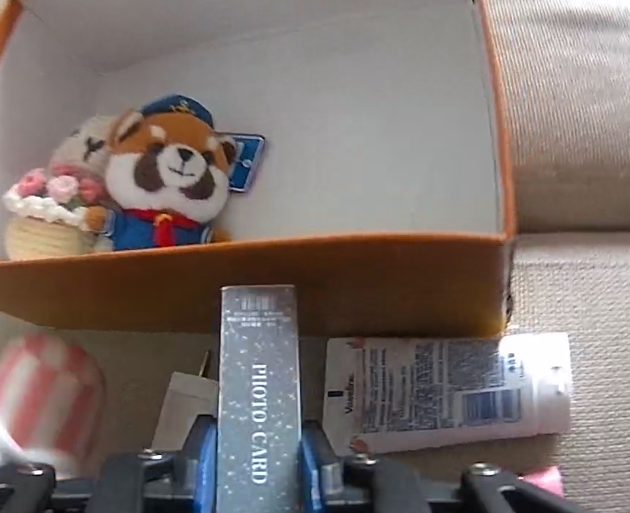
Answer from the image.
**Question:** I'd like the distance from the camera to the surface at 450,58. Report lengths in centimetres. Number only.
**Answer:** 31.2

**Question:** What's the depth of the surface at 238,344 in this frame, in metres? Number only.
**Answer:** 0.138

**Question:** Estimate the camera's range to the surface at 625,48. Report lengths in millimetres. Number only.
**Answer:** 288

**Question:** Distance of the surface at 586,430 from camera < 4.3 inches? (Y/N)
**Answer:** N.

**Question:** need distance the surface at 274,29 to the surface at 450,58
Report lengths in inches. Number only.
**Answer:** 5.0

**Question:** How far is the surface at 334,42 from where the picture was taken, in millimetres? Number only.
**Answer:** 347

